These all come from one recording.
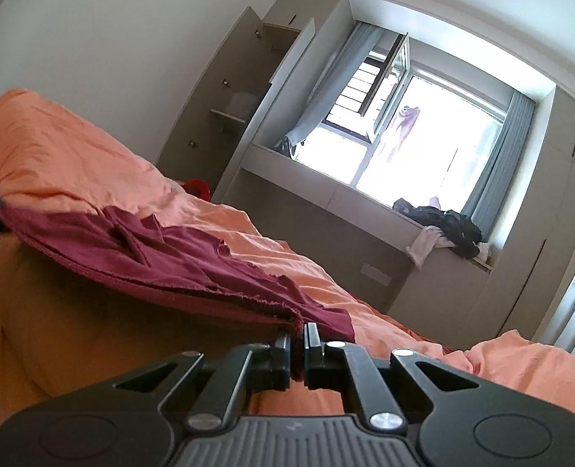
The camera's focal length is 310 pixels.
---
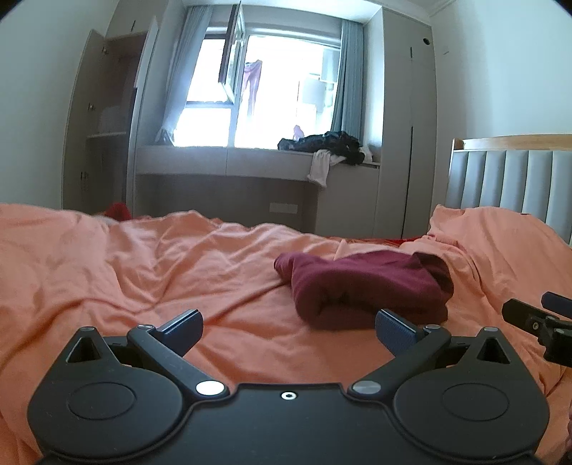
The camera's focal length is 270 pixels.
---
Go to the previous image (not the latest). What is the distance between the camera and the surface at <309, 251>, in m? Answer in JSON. {"value_m": 2.61}
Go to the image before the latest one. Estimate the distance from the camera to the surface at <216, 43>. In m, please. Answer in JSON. {"value_m": 2.07}
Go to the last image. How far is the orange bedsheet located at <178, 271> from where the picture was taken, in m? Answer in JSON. {"value_m": 0.49}
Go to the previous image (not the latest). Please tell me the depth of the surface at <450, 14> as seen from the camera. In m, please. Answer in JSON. {"value_m": 1.78}
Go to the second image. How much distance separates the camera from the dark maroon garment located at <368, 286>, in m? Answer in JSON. {"value_m": 0.27}
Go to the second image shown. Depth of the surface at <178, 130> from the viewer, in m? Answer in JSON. {"value_m": 2.29}
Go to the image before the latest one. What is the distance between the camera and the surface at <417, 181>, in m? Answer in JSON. {"value_m": 2.76}
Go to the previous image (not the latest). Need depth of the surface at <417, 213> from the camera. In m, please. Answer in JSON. {"value_m": 1.94}
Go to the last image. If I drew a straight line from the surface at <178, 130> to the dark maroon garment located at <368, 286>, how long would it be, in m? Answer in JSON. {"value_m": 2.64}
